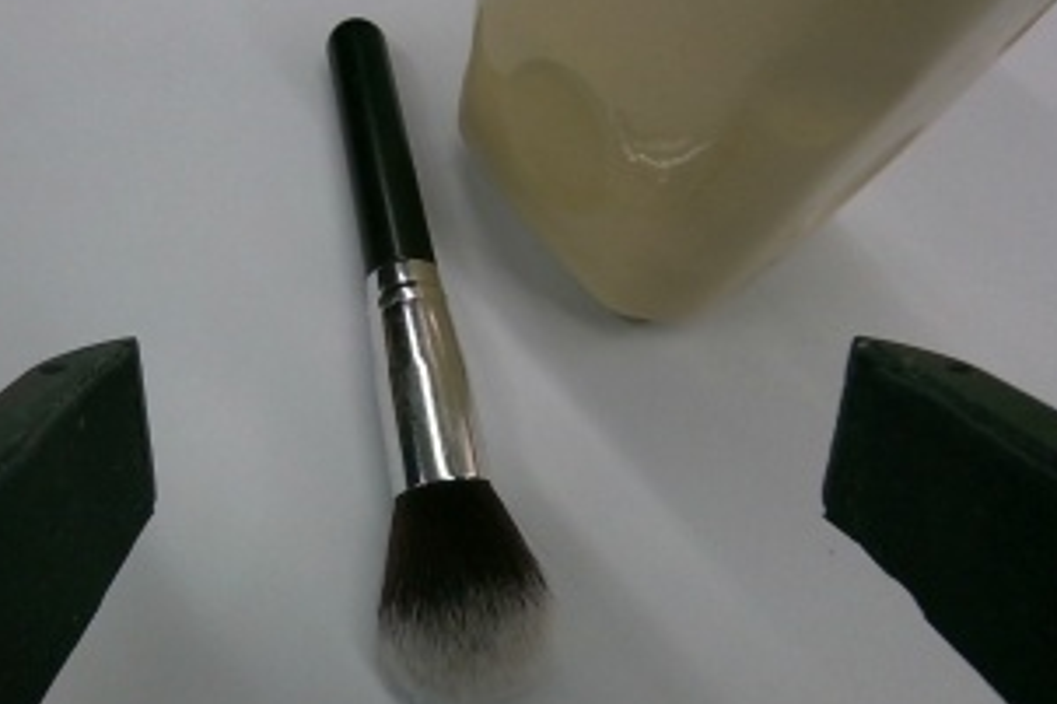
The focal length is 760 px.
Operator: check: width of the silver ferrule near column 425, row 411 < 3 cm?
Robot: yes
